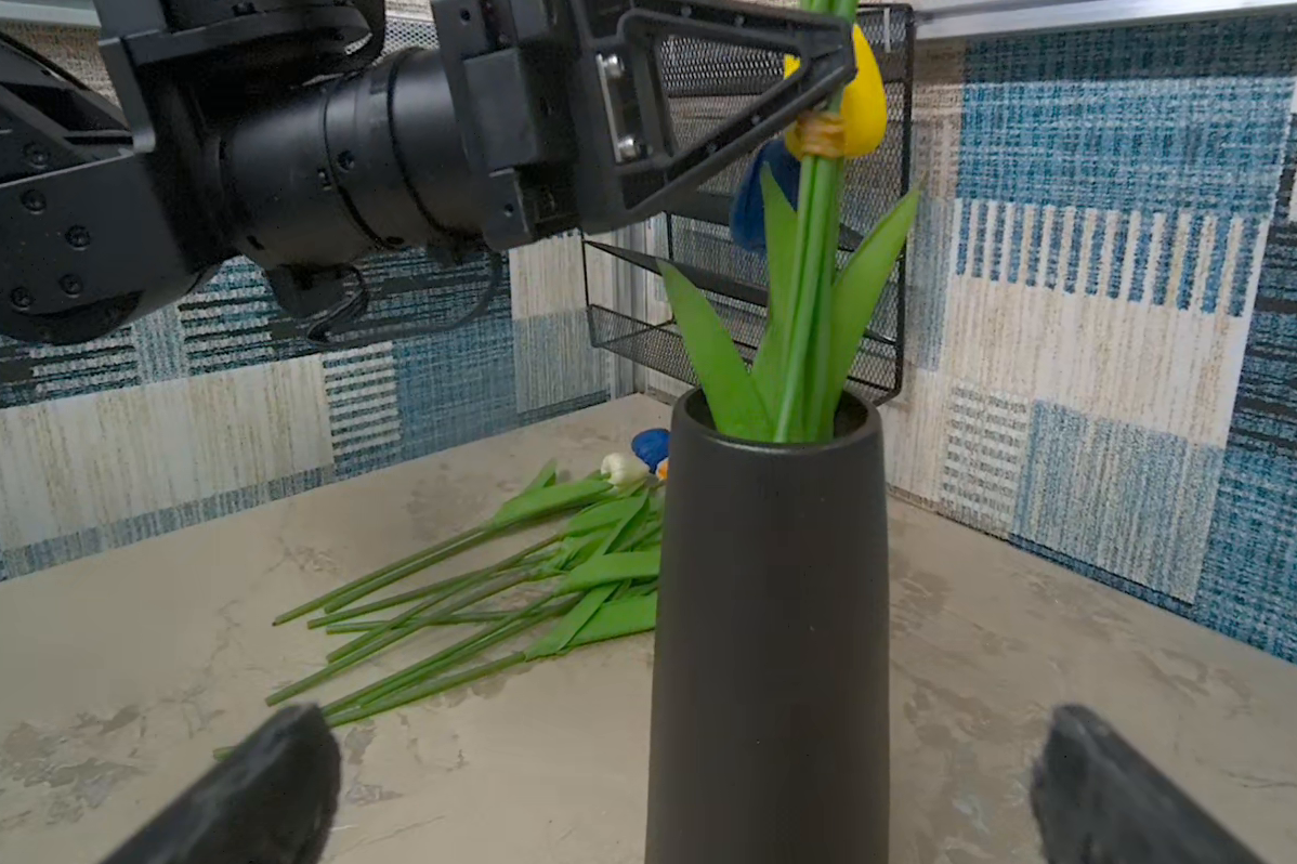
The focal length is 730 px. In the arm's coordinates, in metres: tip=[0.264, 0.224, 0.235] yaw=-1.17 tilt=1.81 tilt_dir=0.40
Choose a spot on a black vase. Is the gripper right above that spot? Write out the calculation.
Black vase: at (772, 643)
Going straight down, the gripper lands: below the image
Offset right in the image ≈ 0.030 m
Offset up in the image ≈ 0.120 m
Image right, in the arm's axes = (cos(yaw), sin(yaw)) = (cos(-1.17), sin(-1.17)) = (0.390, -0.921)
Image up, in the arm's axes = (-sin(yaw), cos(yaw)) = (0.921, 0.390)
Move = offset right × image right + offset up × image up = 0.030 × (0.390, -0.921) + 0.120 × (0.921, 0.390) = (0.122, 0.019) m
Goal = tip + move = (0.264, 0.224) + (0.122, 0.019) = (0.386, 0.243) m
Distance to move = √(0.122² + 0.019²) = 0.123 m
Lined up (within 0.02 m)? 0.123 ≥ 0.02, so no
